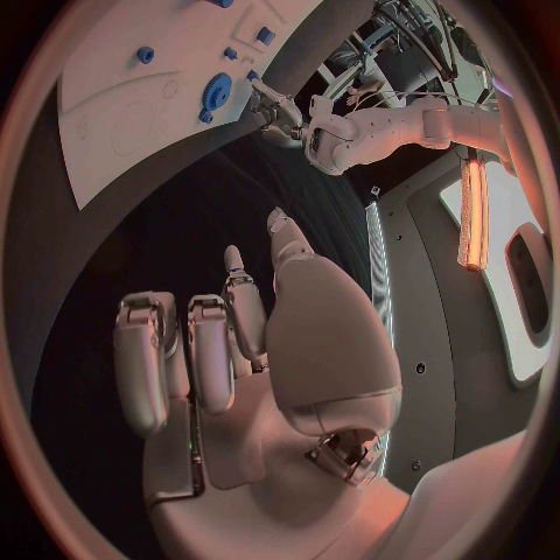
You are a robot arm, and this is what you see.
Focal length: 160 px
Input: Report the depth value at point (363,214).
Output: The camera is 2.43m from point (363,214).
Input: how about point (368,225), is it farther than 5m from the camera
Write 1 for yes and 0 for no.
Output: 0
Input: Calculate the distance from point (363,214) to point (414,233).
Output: ~1.08m
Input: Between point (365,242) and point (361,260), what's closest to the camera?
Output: That's point (361,260).
